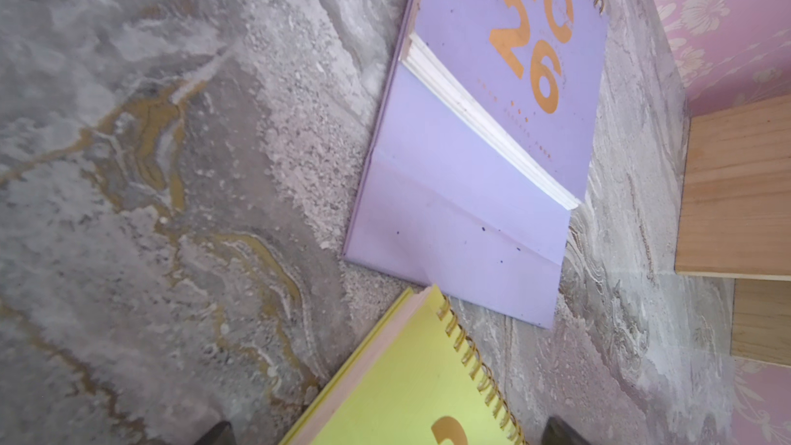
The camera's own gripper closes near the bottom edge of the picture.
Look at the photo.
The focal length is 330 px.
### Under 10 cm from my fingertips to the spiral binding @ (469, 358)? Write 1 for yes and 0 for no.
1

